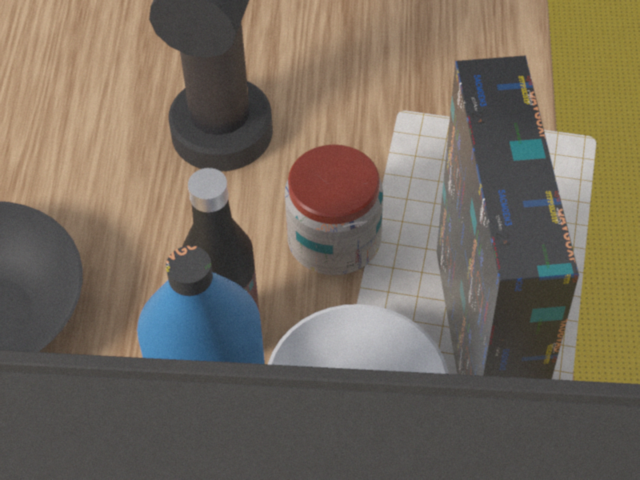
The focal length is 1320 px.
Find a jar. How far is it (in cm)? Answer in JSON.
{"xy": [334, 210], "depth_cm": 116.7}
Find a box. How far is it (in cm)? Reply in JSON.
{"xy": [502, 227], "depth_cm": 94.3}
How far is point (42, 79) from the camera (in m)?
1.39
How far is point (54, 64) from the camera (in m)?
1.40
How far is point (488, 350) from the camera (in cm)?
99.5
